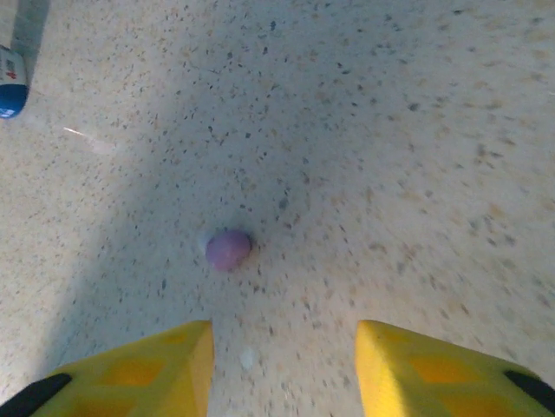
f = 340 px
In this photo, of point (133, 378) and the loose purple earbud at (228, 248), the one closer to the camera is point (133, 378).
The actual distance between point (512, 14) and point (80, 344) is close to twenty-eight centimetres.
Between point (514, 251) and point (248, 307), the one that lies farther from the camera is point (248, 307).
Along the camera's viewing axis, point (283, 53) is fifteen centimetres out.
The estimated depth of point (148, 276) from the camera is nineteen centimetres.
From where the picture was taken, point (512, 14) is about eleven centimetres away.
